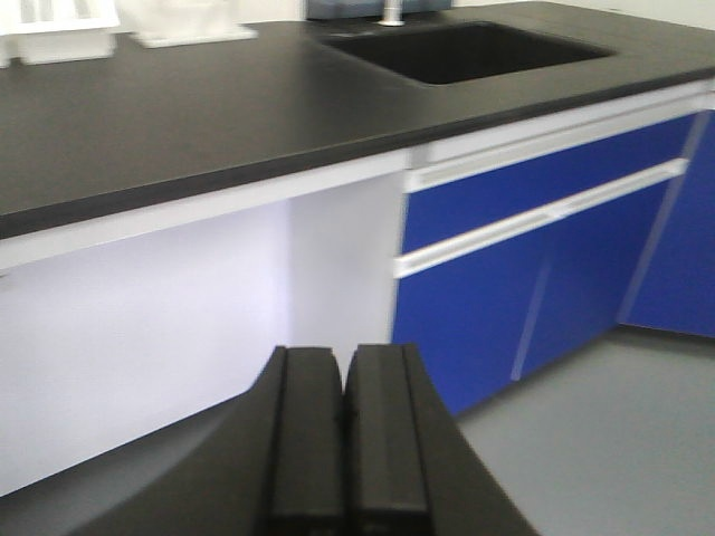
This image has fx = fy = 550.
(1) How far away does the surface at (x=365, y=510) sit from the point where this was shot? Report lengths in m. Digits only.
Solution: 0.074
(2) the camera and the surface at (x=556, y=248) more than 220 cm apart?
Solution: no
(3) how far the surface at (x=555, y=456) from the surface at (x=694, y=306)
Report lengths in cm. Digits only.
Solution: 54.5
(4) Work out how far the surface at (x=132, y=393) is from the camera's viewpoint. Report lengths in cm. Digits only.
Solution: 110.4
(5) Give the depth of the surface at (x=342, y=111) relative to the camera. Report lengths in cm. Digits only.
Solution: 74.4
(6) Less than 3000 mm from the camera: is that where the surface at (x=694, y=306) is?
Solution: yes
